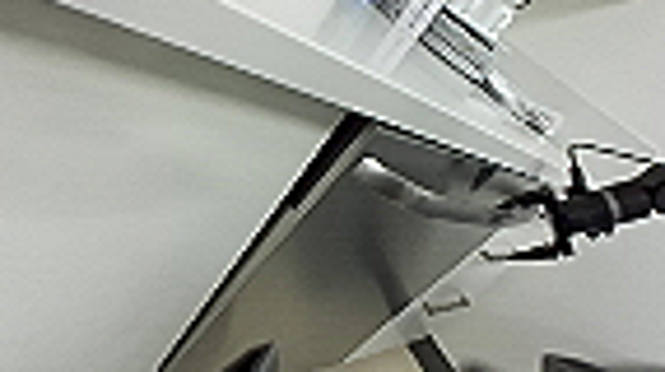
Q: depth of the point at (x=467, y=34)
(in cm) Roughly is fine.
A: ~108 centimetres.
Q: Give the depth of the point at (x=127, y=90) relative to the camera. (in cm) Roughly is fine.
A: ~31 centimetres.
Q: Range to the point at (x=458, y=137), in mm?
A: ~534 millimetres.
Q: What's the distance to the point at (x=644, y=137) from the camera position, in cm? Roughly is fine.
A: ~121 centimetres.
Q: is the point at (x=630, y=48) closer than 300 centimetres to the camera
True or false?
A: True.
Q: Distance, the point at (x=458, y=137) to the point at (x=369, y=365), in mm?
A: ~1070 millimetres.
